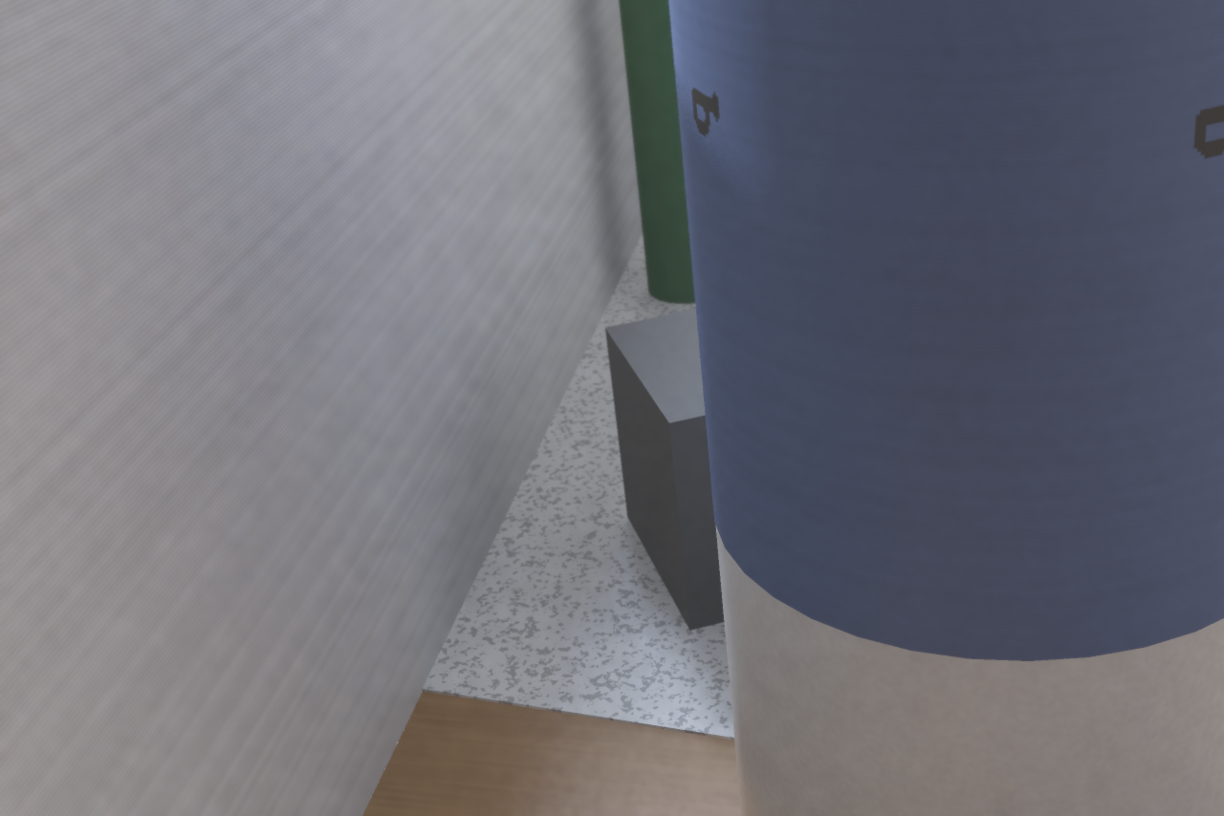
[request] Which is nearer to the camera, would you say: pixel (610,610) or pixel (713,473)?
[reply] Pixel (713,473).
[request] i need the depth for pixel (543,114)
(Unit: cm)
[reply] 27.3 cm.
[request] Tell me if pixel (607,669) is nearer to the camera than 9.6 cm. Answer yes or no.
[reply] No.
